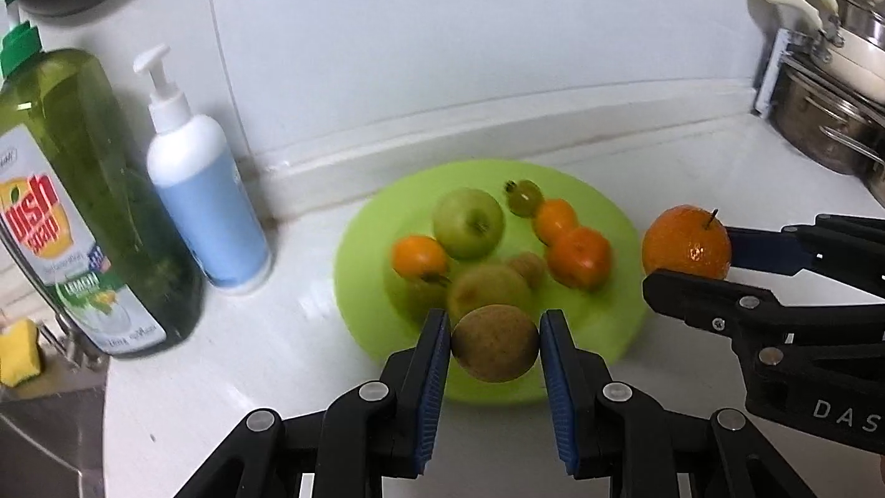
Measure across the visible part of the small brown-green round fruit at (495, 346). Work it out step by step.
Real size ~ 2.5 cm
Edge pixels: (495, 304), (495, 382)
Size in the image = 382 - 304 = 78 px
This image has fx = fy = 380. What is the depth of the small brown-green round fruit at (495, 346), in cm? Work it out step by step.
Depth = focal length * real size / size in the image = 380 * 2.5 / 78 = 12.2 cm
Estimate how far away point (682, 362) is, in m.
0.22
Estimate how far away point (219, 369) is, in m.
0.20
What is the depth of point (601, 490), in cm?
16.2
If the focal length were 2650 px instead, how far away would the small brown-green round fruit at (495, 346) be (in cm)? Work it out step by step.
Depth = focal length * real size / size in the image = 2650 * 2.5 / 78 = 84.9 cm
